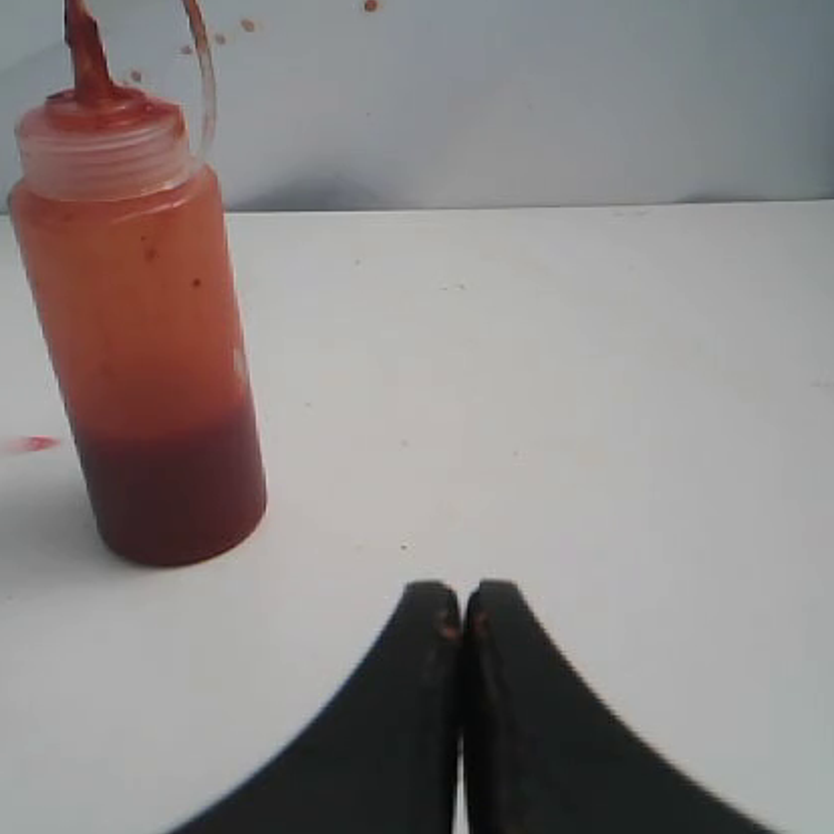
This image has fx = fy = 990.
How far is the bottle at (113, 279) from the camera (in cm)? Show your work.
Real span ≈ 6.7 cm
Opposite edges: (31, 290), (231, 265)
Span in pixels = sqrt((231 - 31)^2 + (290 - 265)^2) = 202 px
Distance = focal length * real span / span in pixels = 990 * 6.7 / 202 = 32.8 cm
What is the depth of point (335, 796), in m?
0.070
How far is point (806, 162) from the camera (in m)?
0.689
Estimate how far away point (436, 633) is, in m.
0.101
